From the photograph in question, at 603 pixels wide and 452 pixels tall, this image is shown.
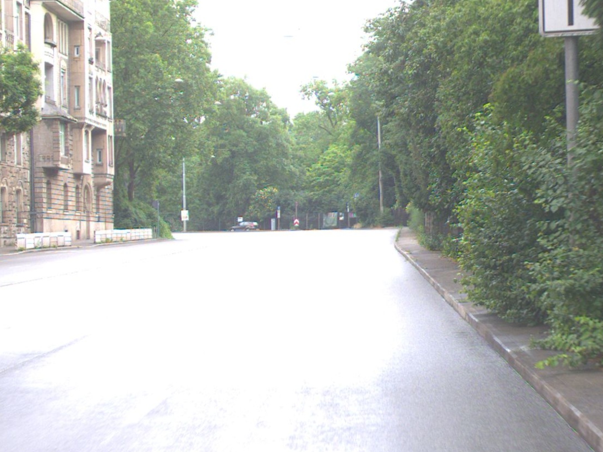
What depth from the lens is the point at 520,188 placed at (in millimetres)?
22661

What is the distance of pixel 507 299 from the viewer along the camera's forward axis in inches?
947

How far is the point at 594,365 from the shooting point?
16.3m

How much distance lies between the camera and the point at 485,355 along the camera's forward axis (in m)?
20.8

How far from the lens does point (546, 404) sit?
15524mm

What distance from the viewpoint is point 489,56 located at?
2884 cm

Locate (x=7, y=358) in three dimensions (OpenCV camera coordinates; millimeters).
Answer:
(-3217, 1445, 20777)

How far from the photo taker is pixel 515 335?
22.1 m

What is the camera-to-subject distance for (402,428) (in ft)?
45.1

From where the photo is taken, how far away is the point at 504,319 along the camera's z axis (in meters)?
25.2

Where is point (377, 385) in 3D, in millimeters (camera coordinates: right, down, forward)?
(702, 1464, 17338)

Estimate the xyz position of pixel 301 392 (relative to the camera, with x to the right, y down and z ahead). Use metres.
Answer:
(0.00, 1.45, 16.46)
